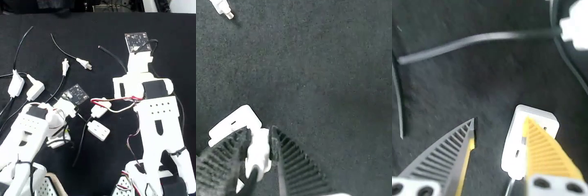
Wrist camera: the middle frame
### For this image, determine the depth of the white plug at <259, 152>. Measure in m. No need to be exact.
Its depth is about 0.12 metres.

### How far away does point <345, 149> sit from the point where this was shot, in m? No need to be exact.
It's 0.24 metres away.

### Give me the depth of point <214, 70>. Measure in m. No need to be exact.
I'd say 0.24 metres.

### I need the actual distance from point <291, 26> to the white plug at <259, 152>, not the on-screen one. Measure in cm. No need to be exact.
About 16 centimetres, straight-line.

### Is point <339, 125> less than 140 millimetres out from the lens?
No

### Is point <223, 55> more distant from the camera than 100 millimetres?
Yes

